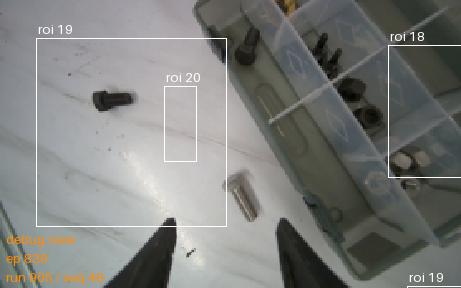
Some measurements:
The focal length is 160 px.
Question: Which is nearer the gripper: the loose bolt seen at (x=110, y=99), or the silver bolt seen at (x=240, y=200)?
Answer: silver bolt

